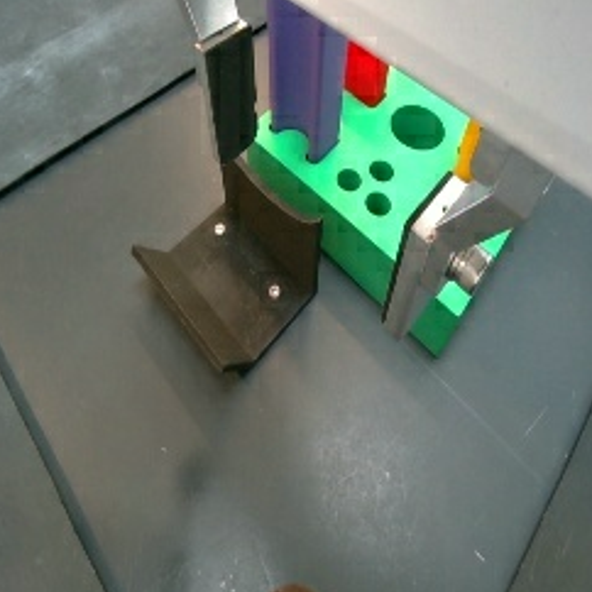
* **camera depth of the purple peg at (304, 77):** 32.4 centimetres
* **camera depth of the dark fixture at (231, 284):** 33.9 centimetres
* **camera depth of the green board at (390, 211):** 32.1 centimetres
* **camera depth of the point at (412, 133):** 40.2 centimetres
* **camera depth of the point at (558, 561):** 23.9 centimetres
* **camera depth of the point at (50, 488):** 25.8 centimetres
